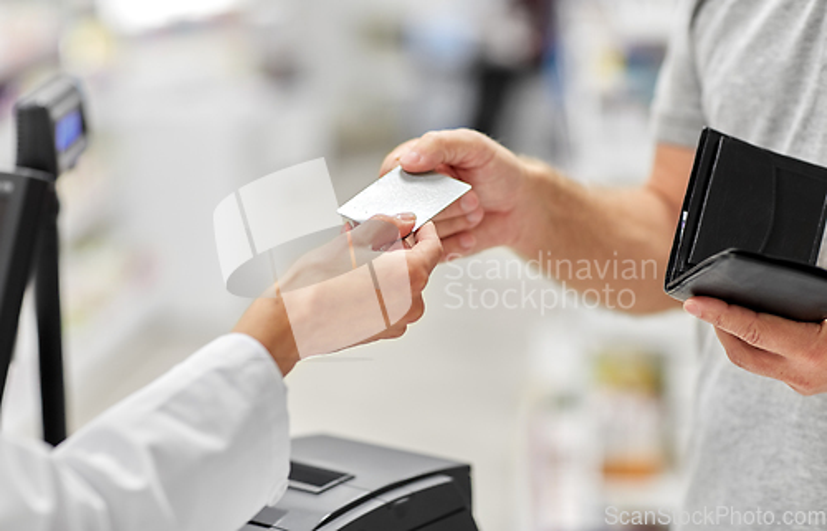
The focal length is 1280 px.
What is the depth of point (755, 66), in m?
0.886
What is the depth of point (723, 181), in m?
0.767
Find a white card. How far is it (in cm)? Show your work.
Pixel: (406, 196)
Edge pixels: (339, 207), (470, 186)
Size in the image = √((470 − 339)² + (207 − 186)²) = 133 px
True size ≈ 8.3 cm
Depth = focal length × true size / size in the image = 1280 × 8.3 / 133 = 79.9 cm
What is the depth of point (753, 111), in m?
0.887
